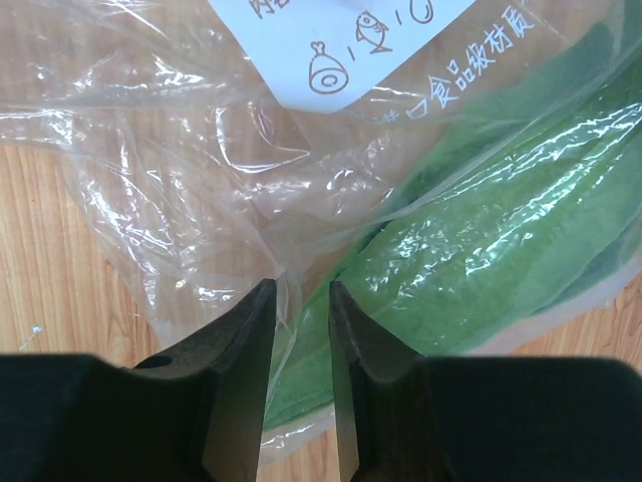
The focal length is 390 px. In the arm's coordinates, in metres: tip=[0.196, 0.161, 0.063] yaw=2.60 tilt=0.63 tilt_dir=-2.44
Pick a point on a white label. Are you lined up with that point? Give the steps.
White label: at (381, 40)
Where the gripper would land if lowered vertically: (282, 250)
Gap right in the picture ≈ 0.015 m
Gap up in the picture ≈ 0.080 m
Picture right, in the arm's axes = (cos(yaw), sin(yaw)) = (cos(2.60), sin(2.60)) = (-0.857, 0.516)
Picture up, in the arm's axes = (-sin(yaw), cos(yaw)) = (-0.516, -0.857)
Move = gap right · picture right + gap up · picture up = 0.015 · (-0.857, 0.516) + 0.080 · (-0.516, -0.857) = (-0.054, -0.061) m
Target = tip + move = (0.196, 0.161) + (-0.054, -0.061) = (0.142, 0.100) m
Length of the move = √((-0.054)² + (-0.061)²) = 0.081 m
Lined up (within 0.02 m)? 0.081 ≥ 0.02, so no
